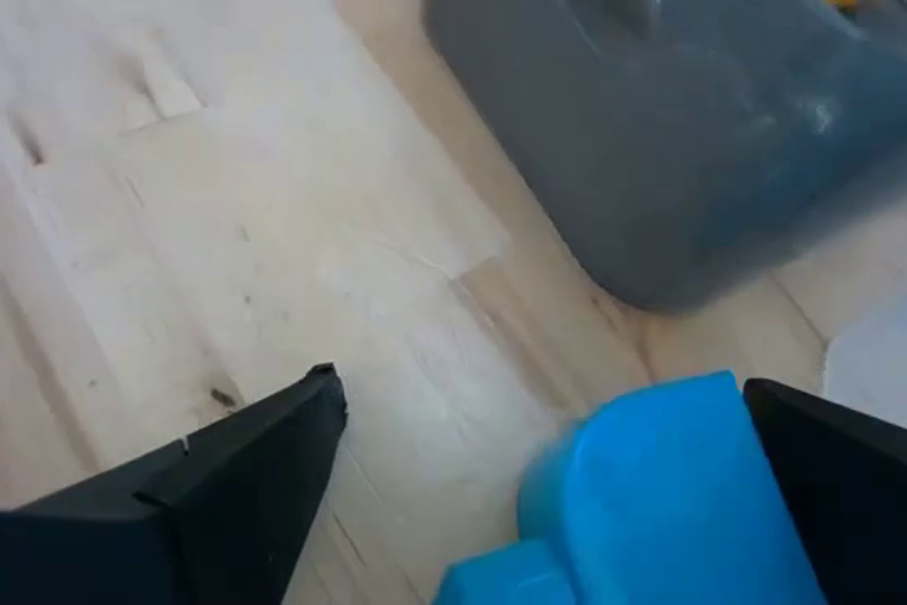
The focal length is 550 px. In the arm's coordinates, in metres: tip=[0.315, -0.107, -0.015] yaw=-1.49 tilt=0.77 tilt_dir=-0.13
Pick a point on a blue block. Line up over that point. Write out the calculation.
Blue block: at (671, 489)
Going straight down, the gripper lands at: (543, 400)
Gap right in the picture ≈ 0.009 m
Gap up in the picture ≈ -0.020 m
Picture right, in the arm's axes = (cos(yaw), sin(yaw)) = (cos(-1.49), sin(-1.49)) = (0.081, -0.997)
Picture up, in the arm's axes = (-sin(yaw), cos(yaw)) = (0.997, 0.081)
Move = gap right × picture right + gap up × picture up = 0.009 × (0.081, -0.997) + (-0.020) × (0.997, 0.081) = (-0.019, -0.011) m
Target = tip + move = (0.315, -0.107) + (-0.019, -0.011) = (0.296, -0.118) m
Distance to move = √((-0.019)² + (-0.011)²) = 0.022 m
Lined up already (within 0.02 m)? 0.022 ≥ 0.02, so no
